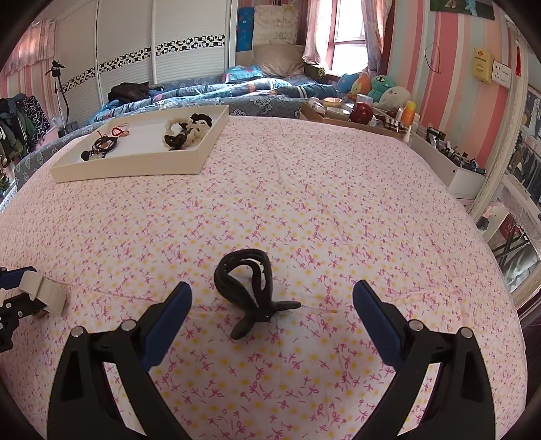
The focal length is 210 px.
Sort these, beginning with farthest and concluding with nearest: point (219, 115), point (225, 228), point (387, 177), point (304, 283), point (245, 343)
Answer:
point (219, 115) → point (387, 177) → point (225, 228) → point (304, 283) → point (245, 343)

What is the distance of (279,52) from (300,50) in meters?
0.254

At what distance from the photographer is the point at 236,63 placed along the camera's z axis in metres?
1.992

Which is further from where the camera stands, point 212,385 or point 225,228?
point 225,228

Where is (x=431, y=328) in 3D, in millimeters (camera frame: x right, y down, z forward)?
(134, 88, 118)

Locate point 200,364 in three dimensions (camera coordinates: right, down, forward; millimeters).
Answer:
(-45, 88, 102)

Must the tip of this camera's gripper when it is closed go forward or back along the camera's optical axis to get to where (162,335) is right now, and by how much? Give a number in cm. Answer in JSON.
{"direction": "back", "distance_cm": 6.0}

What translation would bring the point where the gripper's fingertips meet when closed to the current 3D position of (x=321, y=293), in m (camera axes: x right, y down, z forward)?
(0.036, 0.017, 0.017)

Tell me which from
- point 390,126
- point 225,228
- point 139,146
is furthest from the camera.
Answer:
point 390,126

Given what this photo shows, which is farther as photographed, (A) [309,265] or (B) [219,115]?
(B) [219,115]

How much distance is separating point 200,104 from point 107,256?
2.387 ft

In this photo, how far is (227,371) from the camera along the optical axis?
0.101 metres

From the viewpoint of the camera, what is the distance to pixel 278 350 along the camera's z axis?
11.4 cm

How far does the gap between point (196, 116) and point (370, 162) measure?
34.9cm

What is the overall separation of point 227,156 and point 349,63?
2.037m

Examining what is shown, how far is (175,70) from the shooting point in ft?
6.193

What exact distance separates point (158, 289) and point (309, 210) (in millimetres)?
162

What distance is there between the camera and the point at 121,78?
1.743 metres

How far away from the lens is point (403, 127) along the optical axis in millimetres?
528

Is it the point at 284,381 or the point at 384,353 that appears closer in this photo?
the point at 384,353

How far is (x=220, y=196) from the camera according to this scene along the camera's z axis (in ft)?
0.724

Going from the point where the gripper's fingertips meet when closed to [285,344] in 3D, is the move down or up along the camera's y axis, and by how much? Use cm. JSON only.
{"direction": "down", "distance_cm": 4.1}

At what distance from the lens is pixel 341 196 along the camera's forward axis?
23.7 cm

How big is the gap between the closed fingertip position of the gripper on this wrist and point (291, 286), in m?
0.028

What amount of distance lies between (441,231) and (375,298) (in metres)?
0.212

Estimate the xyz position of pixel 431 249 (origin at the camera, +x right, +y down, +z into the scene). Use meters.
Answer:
(0.180, 0.030, 0.182)

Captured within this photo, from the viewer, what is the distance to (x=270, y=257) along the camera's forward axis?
16.8cm
